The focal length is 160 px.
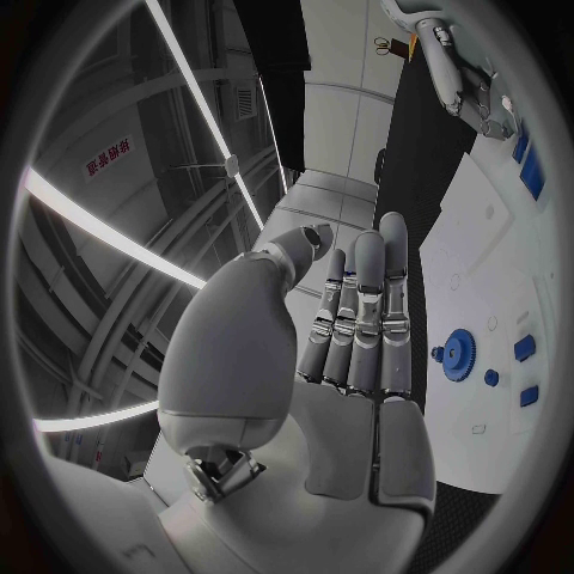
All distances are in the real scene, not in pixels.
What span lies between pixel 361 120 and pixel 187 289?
9.946 feet

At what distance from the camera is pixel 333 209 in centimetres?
196.2

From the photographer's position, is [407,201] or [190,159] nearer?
[407,201]

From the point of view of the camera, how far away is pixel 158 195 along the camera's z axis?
65.93 inches

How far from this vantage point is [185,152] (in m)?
2.065

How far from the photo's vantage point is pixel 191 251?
2.279m

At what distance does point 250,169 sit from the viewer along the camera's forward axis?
319.0 cm

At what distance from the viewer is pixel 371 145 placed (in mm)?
1541

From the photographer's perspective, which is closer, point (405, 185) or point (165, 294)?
point (405, 185)

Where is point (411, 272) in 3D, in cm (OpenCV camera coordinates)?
(32.4, -3.1, 35.8)

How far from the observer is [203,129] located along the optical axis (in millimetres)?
2125

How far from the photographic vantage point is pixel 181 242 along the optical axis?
195.4 cm

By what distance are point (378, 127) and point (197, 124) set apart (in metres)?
2.810

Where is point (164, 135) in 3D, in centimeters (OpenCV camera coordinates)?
(-196.6, -189.4, 165.5)

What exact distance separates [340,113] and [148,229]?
267.8cm

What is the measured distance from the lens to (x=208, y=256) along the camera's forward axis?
2.650m

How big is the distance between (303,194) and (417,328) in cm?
219.4

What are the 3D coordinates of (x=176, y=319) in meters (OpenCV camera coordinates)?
(-1.783, 0.418, 2.155)

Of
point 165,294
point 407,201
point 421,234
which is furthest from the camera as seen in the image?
point 165,294

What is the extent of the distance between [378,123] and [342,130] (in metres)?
0.438

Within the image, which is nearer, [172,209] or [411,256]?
[411,256]

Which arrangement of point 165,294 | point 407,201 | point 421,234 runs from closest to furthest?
point 421,234 → point 407,201 → point 165,294

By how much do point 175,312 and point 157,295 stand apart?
397mm
